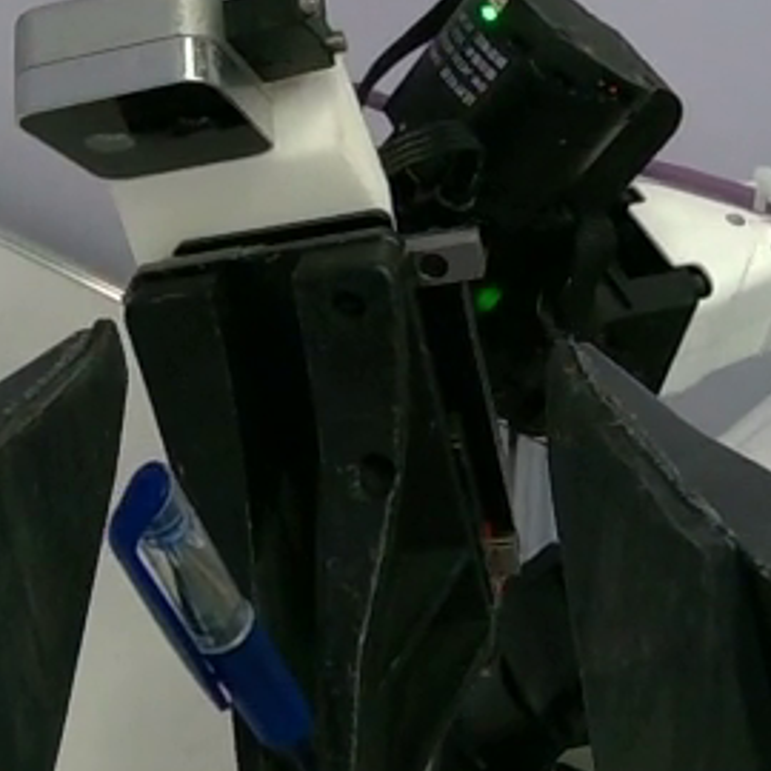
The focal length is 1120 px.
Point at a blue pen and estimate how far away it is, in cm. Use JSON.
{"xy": [169, 561], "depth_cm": 16.4}
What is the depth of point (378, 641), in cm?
21.5
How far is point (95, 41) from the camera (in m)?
0.208
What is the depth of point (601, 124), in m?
0.298
